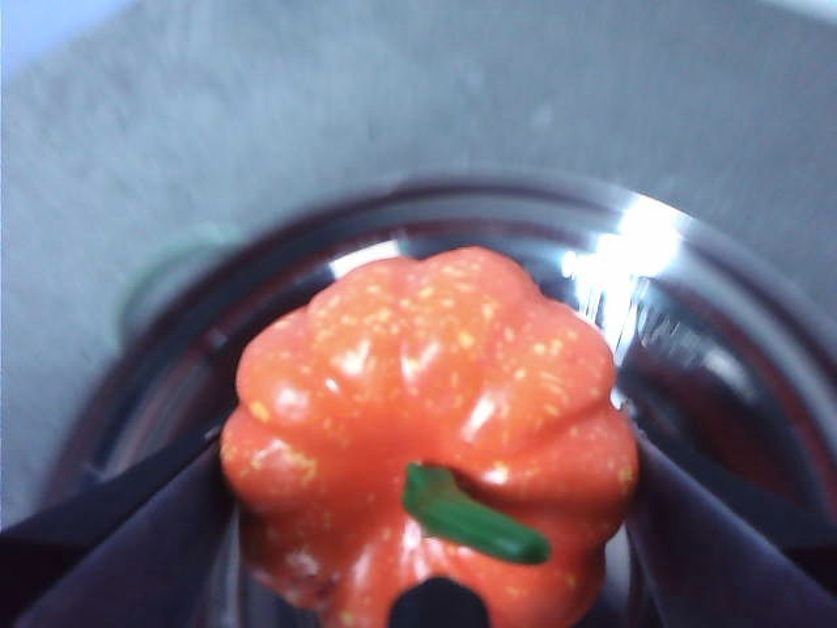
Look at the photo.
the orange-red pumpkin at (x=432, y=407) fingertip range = 0.036 m.
